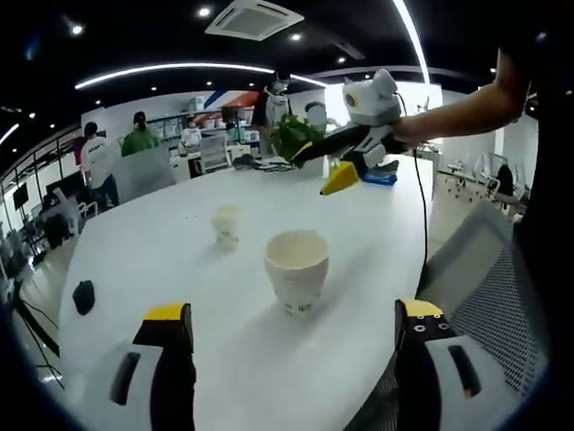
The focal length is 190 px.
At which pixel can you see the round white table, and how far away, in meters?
[142,257], 0.370 meters

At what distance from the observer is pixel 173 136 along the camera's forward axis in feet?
13.76

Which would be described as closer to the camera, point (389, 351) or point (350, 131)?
point (389, 351)

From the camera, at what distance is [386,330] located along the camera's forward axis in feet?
0.65

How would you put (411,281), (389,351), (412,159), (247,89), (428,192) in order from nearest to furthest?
(389,351) < (411,281) < (428,192) < (412,159) < (247,89)

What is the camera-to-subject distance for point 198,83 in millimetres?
4041

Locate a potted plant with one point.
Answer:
(293, 137)

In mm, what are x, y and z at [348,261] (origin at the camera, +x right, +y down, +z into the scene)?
(114, 86, 342)

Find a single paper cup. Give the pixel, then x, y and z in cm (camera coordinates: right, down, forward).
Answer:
(225, 226), at (-12.0, 2.1, 36.5)

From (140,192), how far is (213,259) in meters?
1.06

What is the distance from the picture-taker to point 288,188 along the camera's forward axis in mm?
760

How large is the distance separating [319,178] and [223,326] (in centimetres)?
75.6

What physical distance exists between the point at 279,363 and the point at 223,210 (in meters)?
0.30

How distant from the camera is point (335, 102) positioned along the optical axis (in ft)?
16.91

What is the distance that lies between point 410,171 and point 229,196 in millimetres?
1056

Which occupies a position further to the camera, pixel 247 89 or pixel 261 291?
pixel 247 89

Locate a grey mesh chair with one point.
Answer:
(489, 297)

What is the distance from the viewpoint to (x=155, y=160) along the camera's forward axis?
3.507 feet

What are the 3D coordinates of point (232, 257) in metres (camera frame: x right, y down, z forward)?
(-0.110, 0.085, 0.372)

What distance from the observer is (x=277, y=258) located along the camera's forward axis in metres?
0.23

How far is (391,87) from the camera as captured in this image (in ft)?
0.62
